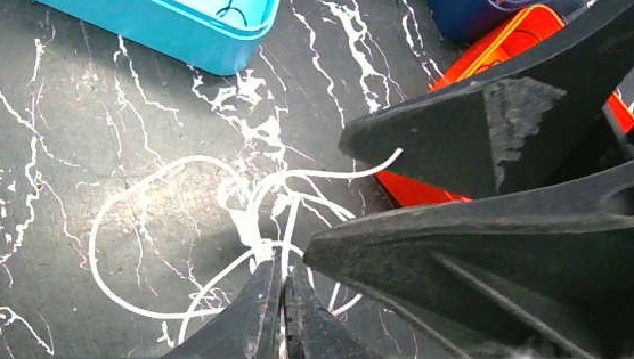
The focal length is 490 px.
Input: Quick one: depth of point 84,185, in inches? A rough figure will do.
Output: Approximately 11 in
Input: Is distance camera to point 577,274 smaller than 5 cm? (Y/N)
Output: N
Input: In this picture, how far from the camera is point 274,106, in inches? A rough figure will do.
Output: Approximately 14 in
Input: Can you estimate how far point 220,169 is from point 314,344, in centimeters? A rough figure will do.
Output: Approximately 25 cm
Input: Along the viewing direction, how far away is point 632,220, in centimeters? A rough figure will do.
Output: Approximately 10 cm
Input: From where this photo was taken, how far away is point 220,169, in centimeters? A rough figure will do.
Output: Approximately 32 cm
